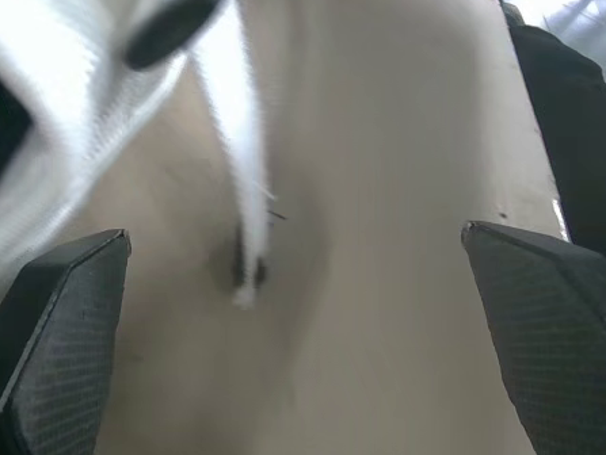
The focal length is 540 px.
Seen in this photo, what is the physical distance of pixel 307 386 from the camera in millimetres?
112

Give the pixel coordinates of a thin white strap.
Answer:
(246, 171)

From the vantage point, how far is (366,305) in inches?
5.14

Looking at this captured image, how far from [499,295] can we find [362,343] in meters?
0.039

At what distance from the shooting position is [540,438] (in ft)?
0.265

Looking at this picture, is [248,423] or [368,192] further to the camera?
[368,192]

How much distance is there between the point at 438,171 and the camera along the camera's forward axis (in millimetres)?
178

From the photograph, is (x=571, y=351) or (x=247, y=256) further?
(x=247, y=256)

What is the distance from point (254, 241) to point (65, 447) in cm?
7.0

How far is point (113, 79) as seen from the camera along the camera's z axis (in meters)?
0.078

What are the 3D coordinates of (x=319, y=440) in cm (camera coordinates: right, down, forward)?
(0.3, 4.3, 10.7)

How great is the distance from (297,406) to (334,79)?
11.4cm

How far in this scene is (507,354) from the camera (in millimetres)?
91

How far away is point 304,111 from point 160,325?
0.087m

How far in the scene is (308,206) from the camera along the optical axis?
0.142 m

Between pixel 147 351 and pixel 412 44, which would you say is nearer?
pixel 147 351

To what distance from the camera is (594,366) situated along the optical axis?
0.069 m

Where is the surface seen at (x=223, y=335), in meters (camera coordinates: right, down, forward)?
(-0.017, 0.022, 0.110)
